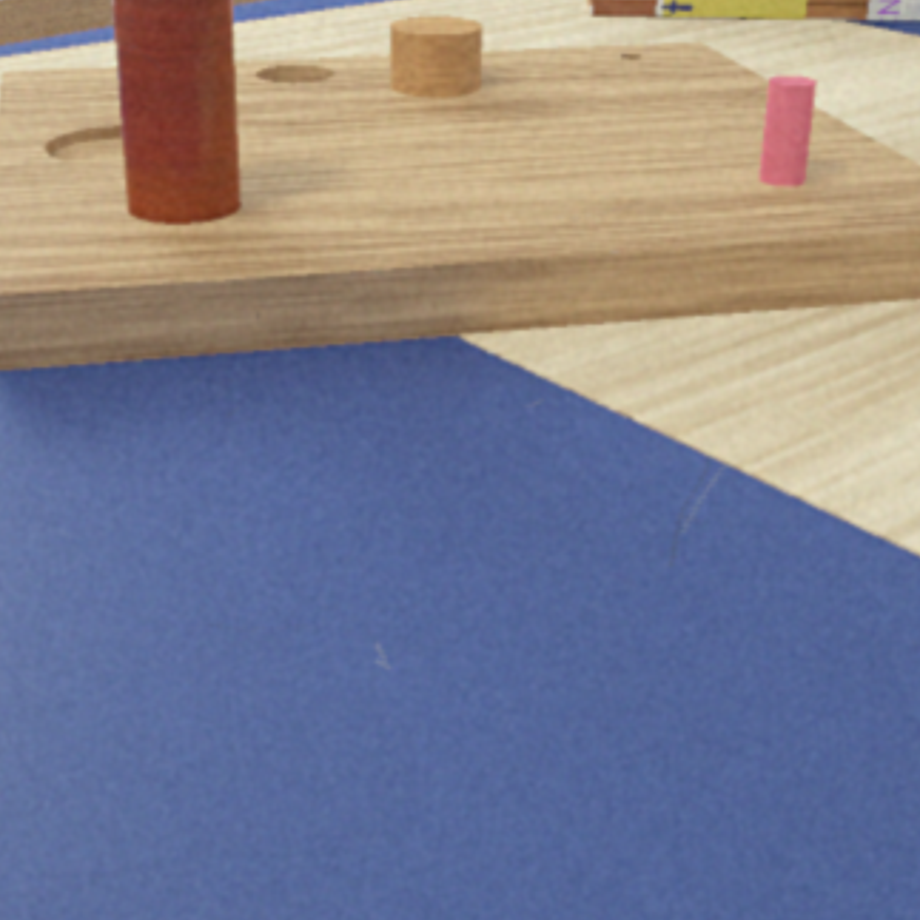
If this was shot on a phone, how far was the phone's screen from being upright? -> 27 deg.
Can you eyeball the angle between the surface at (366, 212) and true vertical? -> 90 deg.
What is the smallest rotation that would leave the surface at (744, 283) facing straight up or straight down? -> 90 deg.
